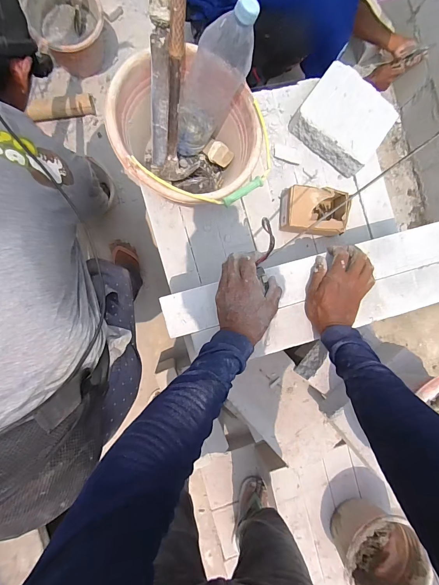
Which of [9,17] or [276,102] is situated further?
[276,102]

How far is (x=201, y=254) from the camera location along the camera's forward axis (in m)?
0.741

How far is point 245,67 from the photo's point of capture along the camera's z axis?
493mm

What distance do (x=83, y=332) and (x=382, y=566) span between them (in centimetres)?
103.7

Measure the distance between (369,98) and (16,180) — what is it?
74.8 cm

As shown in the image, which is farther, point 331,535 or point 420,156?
point 420,156

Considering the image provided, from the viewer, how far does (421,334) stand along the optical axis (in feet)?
4.535

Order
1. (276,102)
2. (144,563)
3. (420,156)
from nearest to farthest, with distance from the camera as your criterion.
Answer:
(144,563)
(276,102)
(420,156)

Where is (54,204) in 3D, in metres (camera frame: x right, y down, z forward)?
(-0.265, -0.141, 0.500)

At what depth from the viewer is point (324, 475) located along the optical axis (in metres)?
1.004

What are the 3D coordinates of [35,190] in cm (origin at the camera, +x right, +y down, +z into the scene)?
(-28.0, -15.5, 47.6)

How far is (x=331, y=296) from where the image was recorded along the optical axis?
518 millimetres

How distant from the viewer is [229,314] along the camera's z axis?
47.4 centimetres

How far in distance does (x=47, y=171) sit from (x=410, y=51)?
4.339 feet

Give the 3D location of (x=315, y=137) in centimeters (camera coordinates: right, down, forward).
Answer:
(22.2, -35.9, 71.9)

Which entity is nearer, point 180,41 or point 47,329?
point 47,329

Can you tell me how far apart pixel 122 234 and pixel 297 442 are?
3.145 ft

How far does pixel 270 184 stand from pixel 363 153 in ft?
0.711

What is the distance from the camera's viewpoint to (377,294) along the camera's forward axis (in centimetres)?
57.4

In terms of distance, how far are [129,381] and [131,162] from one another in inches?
14.41

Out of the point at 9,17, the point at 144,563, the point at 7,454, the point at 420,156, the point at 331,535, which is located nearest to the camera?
the point at 144,563

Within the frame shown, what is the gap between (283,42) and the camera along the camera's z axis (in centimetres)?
96.0

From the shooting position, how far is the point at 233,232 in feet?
2.456
